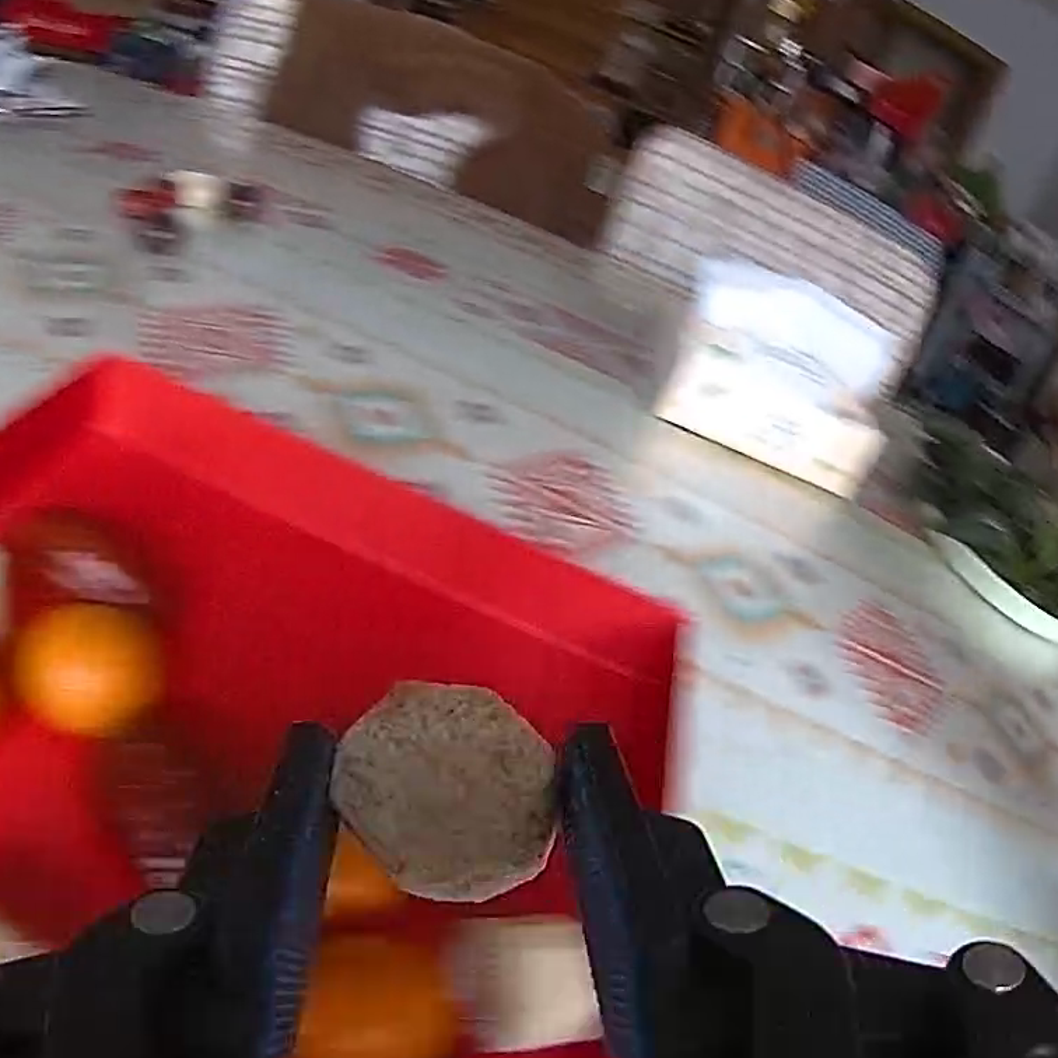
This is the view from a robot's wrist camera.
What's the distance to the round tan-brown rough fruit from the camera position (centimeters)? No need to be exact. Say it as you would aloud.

eleven centimetres

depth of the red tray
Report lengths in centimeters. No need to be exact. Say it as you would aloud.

twenty-nine centimetres

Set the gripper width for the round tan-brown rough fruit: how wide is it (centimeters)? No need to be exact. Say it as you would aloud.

three centimetres

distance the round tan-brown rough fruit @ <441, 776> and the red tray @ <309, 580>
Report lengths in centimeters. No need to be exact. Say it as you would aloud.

eighteen centimetres

